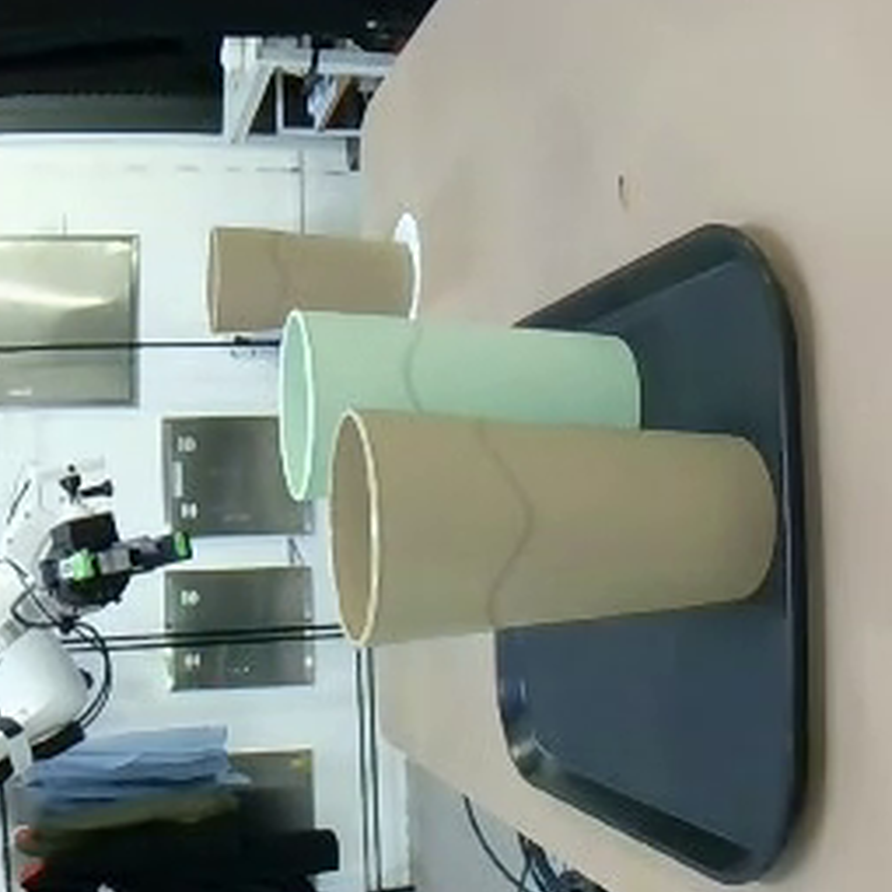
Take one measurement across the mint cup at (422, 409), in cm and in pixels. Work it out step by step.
Real size ≈ 17.0 cm
Edges: (281, 409), (638, 409)
Apparent size = 638 - 281 = 357 px
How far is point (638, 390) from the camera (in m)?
0.576
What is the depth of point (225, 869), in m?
4.178
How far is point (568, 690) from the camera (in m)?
0.681
